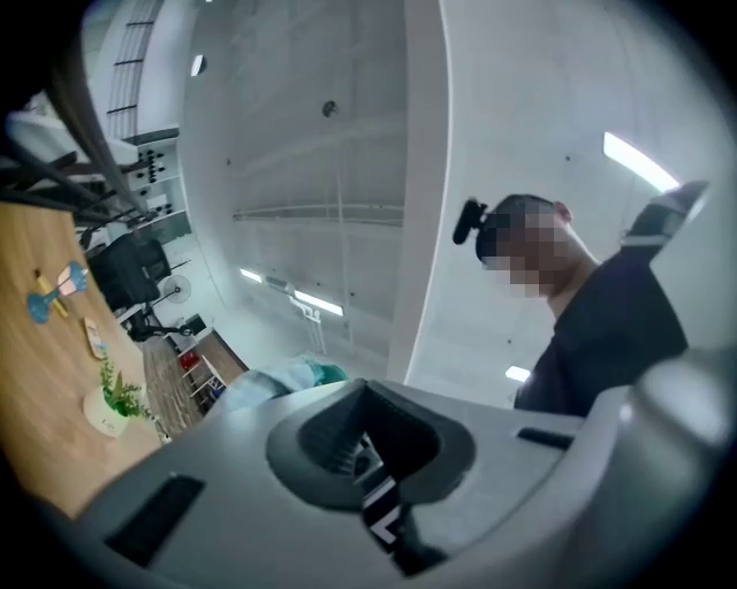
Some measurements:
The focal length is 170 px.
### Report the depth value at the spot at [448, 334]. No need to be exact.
2.6m

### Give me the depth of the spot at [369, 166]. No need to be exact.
2.0m

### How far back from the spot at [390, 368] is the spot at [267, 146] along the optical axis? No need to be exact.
0.8m

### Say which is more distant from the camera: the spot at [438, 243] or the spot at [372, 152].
the spot at [372, 152]

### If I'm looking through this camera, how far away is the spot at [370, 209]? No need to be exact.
2.3m

